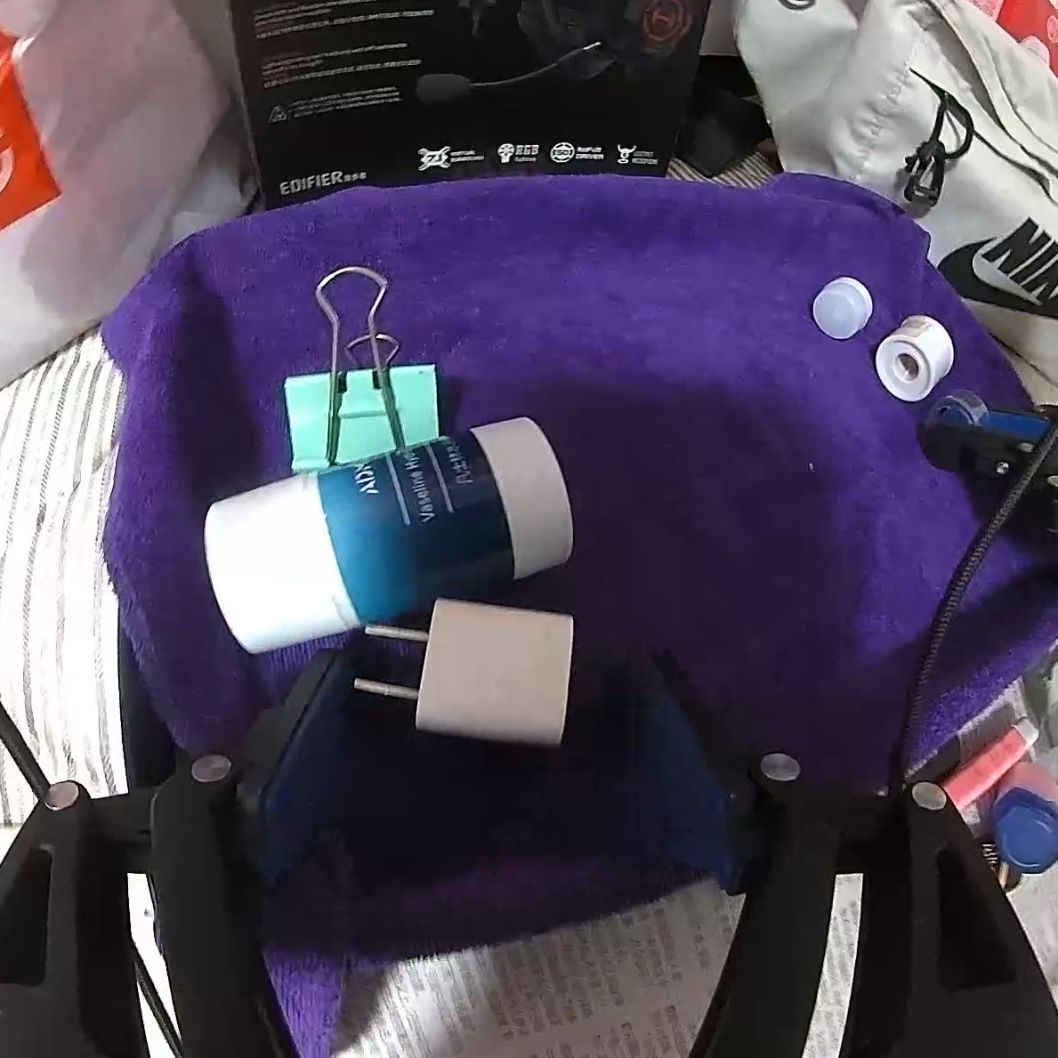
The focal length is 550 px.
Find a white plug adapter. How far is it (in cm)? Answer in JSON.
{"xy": [496, 685], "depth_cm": 9.9}
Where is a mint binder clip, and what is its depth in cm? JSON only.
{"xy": [362, 418], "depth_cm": 14.1}
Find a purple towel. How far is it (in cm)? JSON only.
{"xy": [682, 400], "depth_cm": 16.6}
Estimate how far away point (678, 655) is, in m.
0.129
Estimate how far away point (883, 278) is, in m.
0.198
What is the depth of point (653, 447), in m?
0.157
